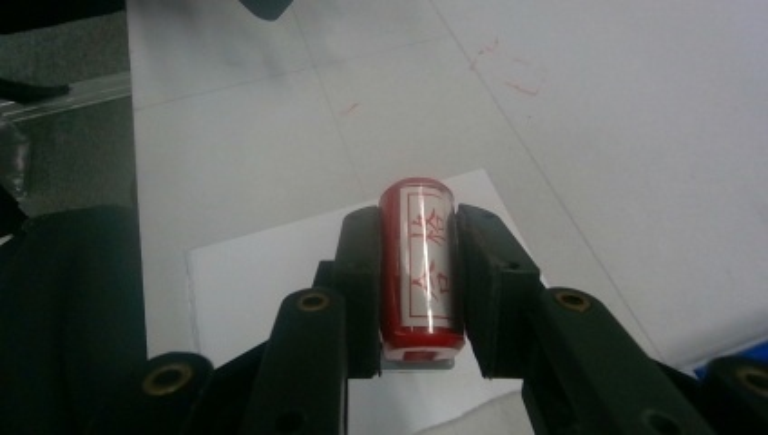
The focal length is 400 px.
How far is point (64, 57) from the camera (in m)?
1.18
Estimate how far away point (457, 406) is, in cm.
15.1
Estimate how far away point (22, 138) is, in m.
1.04
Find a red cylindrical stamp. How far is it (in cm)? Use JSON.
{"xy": [422, 328], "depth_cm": 8.5}
